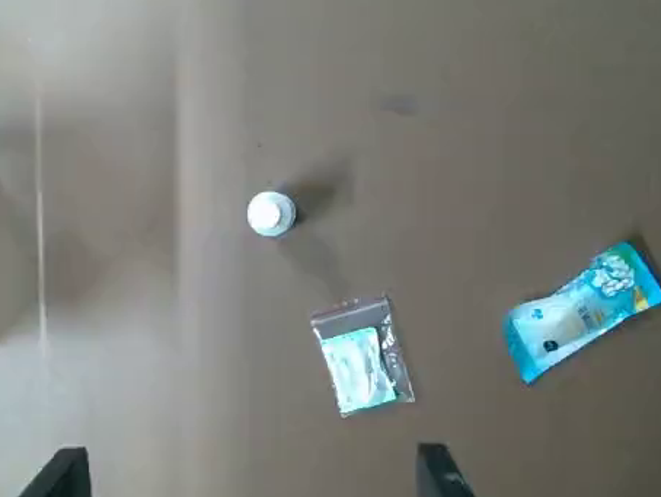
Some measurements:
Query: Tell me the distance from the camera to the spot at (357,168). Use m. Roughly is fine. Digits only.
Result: 0.64
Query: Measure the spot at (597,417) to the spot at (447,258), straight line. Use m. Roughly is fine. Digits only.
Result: 0.25
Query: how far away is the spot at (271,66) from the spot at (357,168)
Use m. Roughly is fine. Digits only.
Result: 0.15
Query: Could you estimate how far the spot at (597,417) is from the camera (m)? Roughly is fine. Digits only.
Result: 0.65
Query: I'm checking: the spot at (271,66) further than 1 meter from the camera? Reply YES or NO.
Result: NO
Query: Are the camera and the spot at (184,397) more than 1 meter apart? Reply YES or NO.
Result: NO
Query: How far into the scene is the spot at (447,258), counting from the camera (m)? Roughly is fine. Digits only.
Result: 0.64
